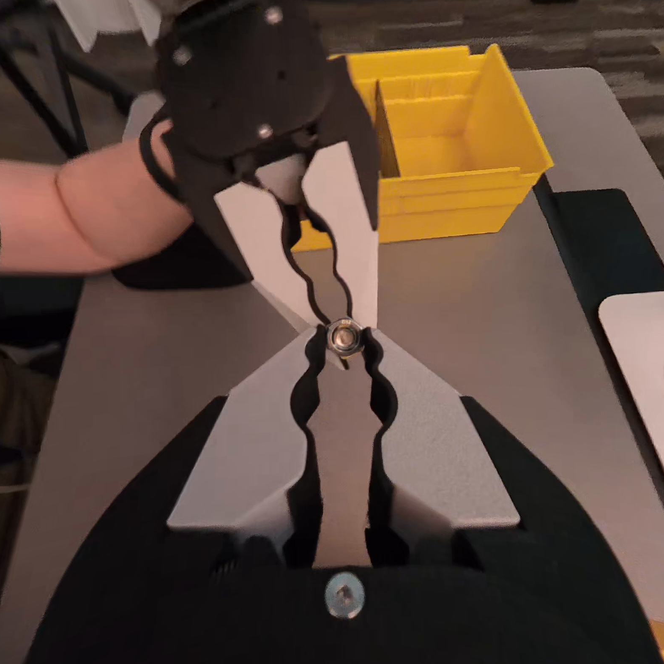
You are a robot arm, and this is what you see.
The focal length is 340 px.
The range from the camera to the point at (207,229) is 16.5 cm.
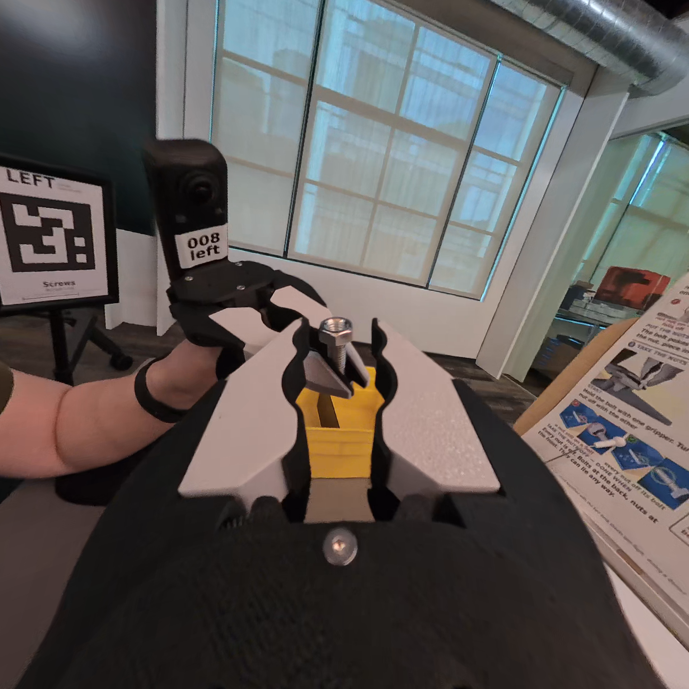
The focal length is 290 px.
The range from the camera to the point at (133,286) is 231.4 cm.
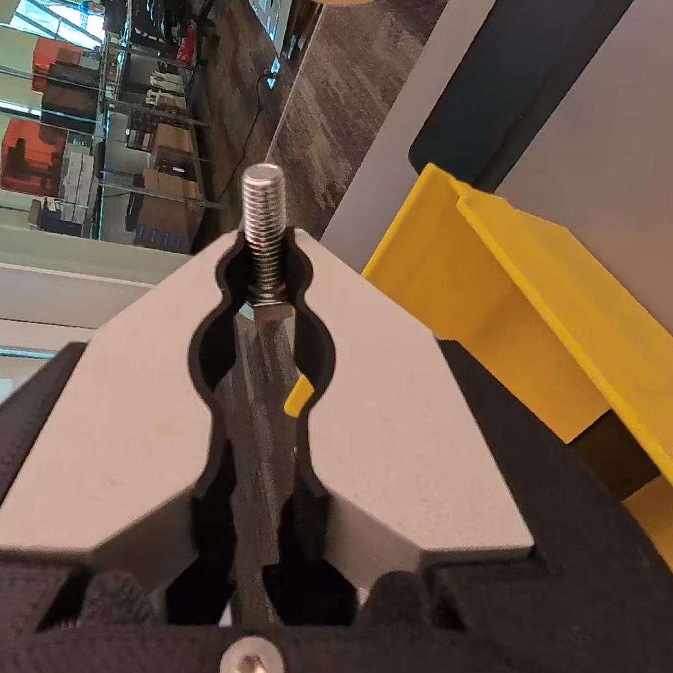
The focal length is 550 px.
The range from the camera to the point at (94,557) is 6.3 cm.
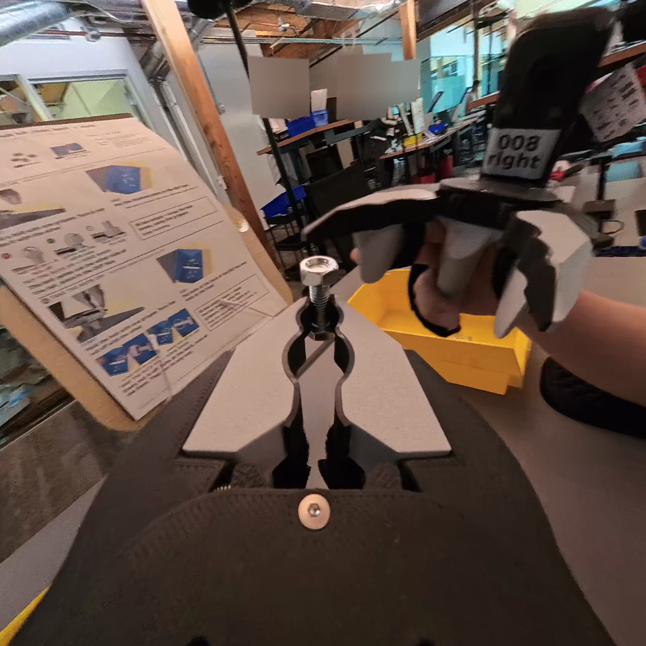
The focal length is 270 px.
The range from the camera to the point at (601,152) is 124.8 cm.
